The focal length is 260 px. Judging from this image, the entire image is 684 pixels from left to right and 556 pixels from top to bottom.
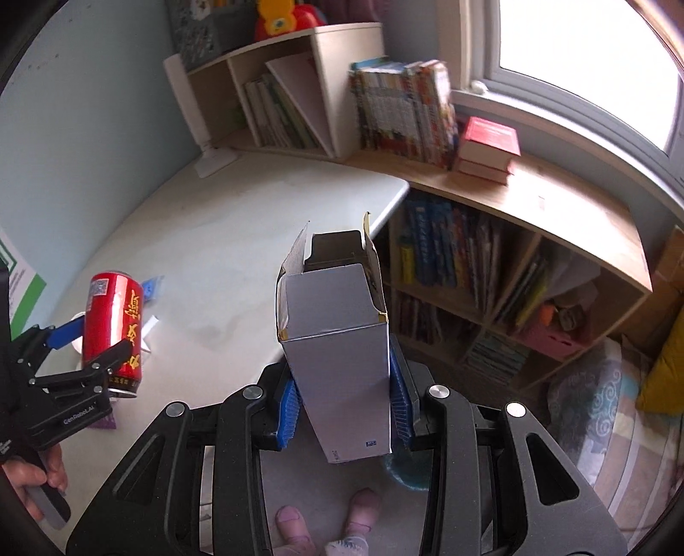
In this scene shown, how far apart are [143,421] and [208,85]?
2.843 ft

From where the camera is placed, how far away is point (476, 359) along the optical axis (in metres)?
0.818

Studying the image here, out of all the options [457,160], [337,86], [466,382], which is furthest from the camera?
[466,382]

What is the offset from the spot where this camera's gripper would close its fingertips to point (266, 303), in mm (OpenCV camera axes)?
(-99, -6, 184)

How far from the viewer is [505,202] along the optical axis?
1.254 ft

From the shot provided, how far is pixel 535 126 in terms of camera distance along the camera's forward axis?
404mm

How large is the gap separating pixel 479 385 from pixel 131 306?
1.066 meters

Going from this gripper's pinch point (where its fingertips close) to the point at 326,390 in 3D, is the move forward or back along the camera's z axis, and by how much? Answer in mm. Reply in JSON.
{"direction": "back", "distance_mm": 37}

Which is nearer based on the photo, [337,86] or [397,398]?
[397,398]

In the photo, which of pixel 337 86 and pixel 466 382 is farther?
pixel 466 382

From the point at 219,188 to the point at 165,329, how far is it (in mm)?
341

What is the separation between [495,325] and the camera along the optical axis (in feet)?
2.040

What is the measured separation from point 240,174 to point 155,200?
0.292 metres

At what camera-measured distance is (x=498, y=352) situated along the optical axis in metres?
0.723

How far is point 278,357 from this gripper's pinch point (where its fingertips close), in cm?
17.0

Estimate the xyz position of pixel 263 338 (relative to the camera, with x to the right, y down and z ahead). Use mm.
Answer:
(-93, 68, 284)

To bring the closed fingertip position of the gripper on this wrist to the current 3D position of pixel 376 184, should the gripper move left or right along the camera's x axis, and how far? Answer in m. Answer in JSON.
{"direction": "right", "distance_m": 0.052}

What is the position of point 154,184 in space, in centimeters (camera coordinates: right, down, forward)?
(-58.2, -28.7, 60.4)

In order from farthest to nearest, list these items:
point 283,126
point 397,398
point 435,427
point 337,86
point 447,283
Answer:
1. point 447,283
2. point 283,126
3. point 337,86
4. point 397,398
5. point 435,427

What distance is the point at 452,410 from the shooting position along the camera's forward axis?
65mm

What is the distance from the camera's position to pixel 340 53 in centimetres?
34.5

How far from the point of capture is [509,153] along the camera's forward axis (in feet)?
1.148

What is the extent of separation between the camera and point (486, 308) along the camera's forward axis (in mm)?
568

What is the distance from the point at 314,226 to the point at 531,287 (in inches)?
18.70

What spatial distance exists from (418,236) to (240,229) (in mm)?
398

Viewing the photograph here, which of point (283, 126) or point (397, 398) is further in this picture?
point (283, 126)

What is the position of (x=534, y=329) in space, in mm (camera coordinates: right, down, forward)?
(457, 124, 505)
